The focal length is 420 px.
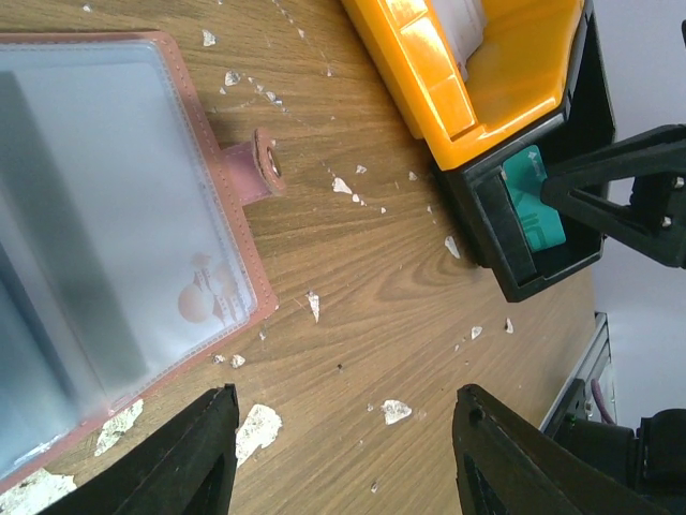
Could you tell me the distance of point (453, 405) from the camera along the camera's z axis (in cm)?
28.2

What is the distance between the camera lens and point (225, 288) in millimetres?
143

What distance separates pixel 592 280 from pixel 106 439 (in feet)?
2.171

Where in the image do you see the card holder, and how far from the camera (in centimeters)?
(220,322), 14.1 centimeters

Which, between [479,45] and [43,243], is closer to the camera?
[43,243]

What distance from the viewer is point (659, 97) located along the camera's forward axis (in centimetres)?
55.2

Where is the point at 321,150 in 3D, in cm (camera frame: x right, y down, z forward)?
(-0.9, -5.1, 19.5)

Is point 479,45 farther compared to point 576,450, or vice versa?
point 576,450

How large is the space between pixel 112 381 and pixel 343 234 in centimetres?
11.9

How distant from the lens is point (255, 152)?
119 millimetres

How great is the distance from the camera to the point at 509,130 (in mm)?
219

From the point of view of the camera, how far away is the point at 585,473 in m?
0.057

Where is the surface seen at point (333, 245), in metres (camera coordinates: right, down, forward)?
(-0.004, -0.008, 0.199)

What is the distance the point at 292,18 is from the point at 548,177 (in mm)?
165

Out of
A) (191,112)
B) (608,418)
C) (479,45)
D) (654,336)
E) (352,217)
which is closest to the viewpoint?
(191,112)

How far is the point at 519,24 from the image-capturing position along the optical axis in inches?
11.22

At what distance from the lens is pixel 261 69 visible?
170mm

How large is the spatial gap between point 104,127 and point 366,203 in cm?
12.9
